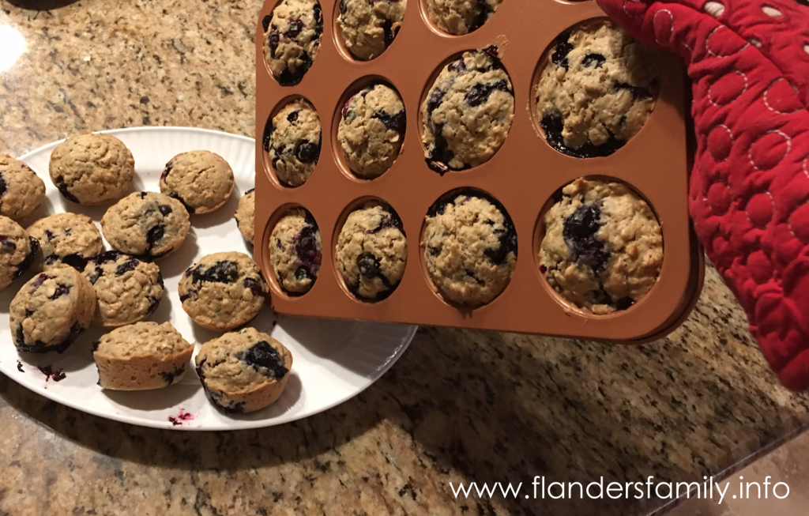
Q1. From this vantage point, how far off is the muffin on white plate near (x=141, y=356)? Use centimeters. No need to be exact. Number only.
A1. 43

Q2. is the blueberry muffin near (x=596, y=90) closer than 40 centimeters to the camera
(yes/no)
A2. Yes.

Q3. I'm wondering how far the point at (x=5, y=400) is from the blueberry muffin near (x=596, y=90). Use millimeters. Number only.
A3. 461

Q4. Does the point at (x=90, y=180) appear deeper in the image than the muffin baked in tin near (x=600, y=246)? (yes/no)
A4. Yes.

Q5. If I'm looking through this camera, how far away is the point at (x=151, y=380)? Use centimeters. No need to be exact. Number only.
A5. 45

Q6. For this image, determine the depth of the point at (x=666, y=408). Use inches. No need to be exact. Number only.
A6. 19

